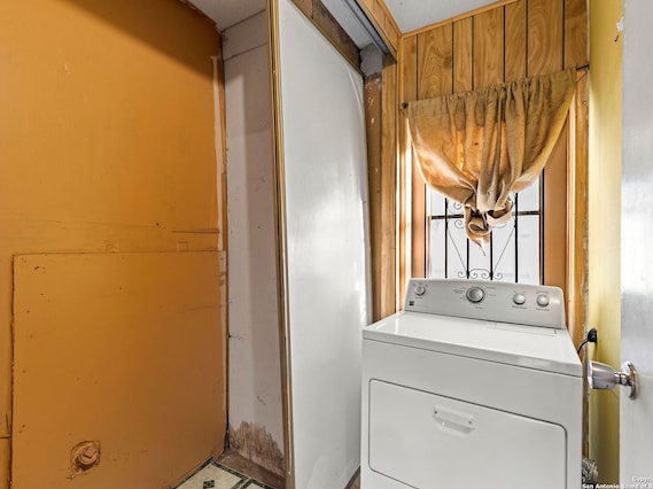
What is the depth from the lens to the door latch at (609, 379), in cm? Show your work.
Opposite edges: (587, 379), (637, 379)
Real span across the view ≈ 8.8 cm
Span in the image = 637 - 587 = 50 px
Focal length ≈ 320 px
Depth = focal length × real span / span in the image = 320 × 8.8 / 50 = 56.3 cm
